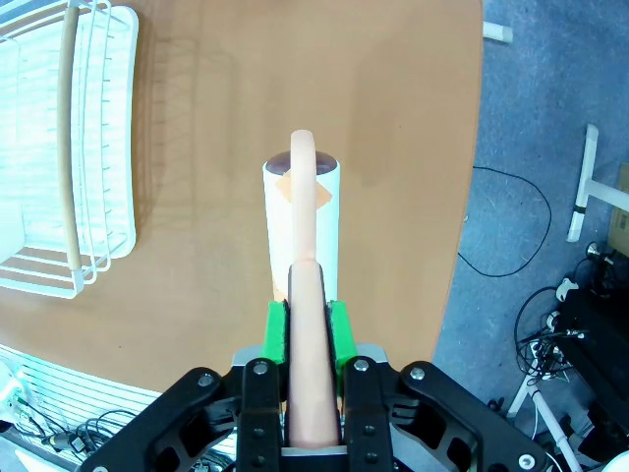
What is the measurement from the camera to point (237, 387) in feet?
0.352

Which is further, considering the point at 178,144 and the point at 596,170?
the point at 596,170

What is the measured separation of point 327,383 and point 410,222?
0.300 meters

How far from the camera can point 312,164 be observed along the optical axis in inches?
7.03

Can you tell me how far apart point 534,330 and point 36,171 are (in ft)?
5.817

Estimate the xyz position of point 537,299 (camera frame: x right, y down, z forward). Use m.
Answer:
(0.957, 0.246, 1.325)

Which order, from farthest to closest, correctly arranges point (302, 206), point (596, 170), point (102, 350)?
1. point (596, 170)
2. point (102, 350)
3. point (302, 206)

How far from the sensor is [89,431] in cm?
67.2

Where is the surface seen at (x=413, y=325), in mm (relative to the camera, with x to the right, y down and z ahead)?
(122, 104, 428)

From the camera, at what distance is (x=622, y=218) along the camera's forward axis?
114.3 centimetres

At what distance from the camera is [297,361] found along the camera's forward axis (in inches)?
4.82

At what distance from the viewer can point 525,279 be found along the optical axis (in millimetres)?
1300

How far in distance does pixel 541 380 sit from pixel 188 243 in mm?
1870

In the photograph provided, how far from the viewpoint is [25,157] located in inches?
15.24

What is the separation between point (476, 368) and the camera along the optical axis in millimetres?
1445

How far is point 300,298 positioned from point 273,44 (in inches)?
11.83

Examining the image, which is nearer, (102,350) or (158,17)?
(158,17)

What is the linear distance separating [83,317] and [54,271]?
83mm

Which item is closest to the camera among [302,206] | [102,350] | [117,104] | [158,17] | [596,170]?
[302,206]

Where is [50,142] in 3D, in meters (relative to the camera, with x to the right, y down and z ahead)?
(-0.363, -0.137, 0.379)

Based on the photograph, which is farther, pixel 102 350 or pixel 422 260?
pixel 102 350

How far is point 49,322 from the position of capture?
18.63 inches

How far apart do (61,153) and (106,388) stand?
0.577 metres
